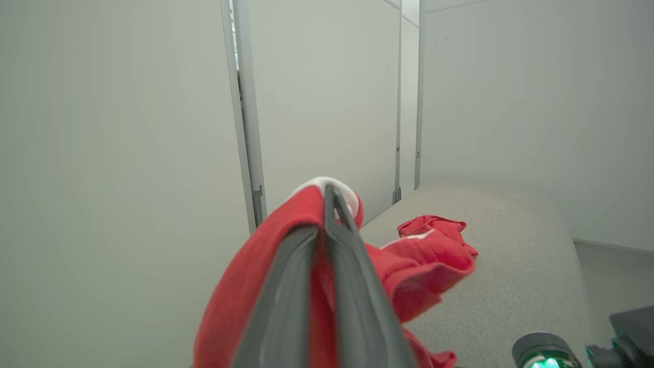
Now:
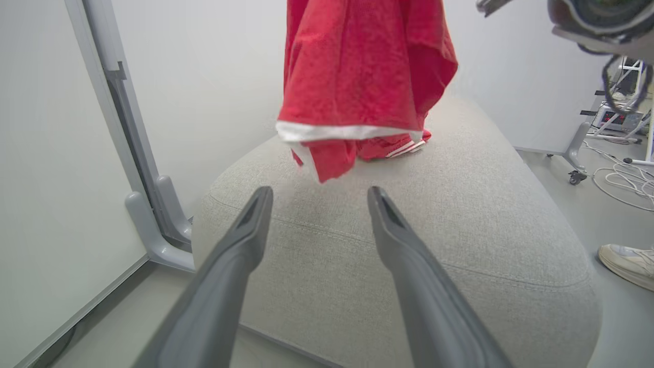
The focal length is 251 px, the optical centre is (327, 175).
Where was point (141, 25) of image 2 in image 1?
[275, 161]
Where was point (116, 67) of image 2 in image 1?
[258, 188]
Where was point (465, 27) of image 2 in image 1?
[537, 129]
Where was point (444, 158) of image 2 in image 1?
[485, 278]
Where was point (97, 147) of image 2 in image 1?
[240, 238]
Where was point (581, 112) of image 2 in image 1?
out of view
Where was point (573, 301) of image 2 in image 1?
out of view
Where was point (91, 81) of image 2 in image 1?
[244, 198]
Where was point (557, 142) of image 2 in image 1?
out of view
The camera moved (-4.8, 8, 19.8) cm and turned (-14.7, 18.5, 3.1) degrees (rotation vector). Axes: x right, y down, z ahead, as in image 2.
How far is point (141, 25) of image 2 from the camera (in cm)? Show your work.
Same point in image 1: (275, 161)
Lens distortion: too large to triangulate
Depth by eye ≈ 49.1 cm
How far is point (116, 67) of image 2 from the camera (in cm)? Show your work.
Same point in image 1: (258, 188)
Lens distortion: too large to triangulate
Depth by eye ≈ 46.6 cm
